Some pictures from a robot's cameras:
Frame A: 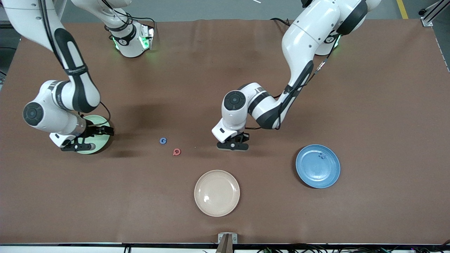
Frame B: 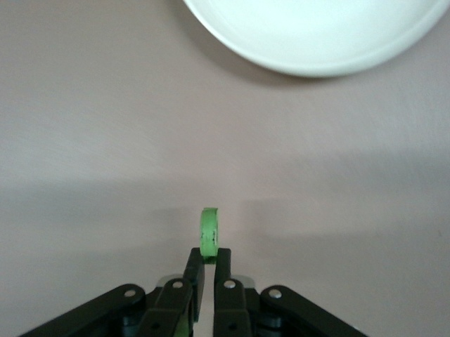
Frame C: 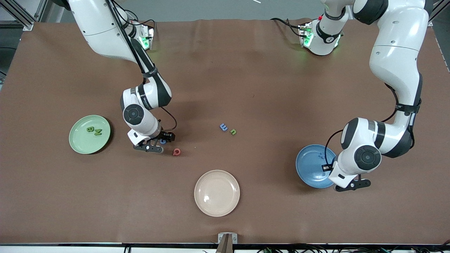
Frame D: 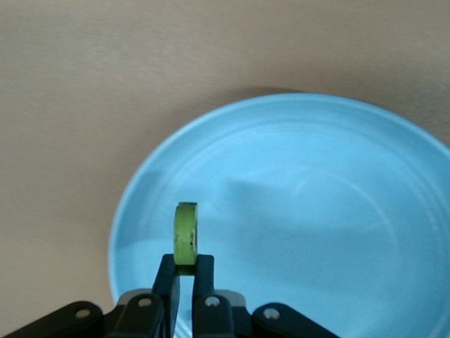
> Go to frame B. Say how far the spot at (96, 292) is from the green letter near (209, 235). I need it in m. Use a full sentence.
The spot at (96, 292) and the green letter near (209, 235) are 0.127 metres apart.
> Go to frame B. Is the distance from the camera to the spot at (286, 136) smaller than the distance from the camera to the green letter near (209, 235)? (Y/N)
N
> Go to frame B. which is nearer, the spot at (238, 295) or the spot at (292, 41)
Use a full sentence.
Looking at the spot at (238, 295) and the spot at (292, 41), what sits nearer the lens is the spot at (238, 295).
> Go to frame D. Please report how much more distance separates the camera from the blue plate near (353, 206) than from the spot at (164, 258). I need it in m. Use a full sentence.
The blue plate near (353, 206) is farther from the camera than the spot at (164, 258) by 0.037 metres.
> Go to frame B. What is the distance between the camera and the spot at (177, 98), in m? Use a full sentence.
Looking through the camera, the spot at (177, 98) is about 0.203 metres away.
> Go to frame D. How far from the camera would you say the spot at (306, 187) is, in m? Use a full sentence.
The depth of the spot at (306, 187) is 0.196 metres.
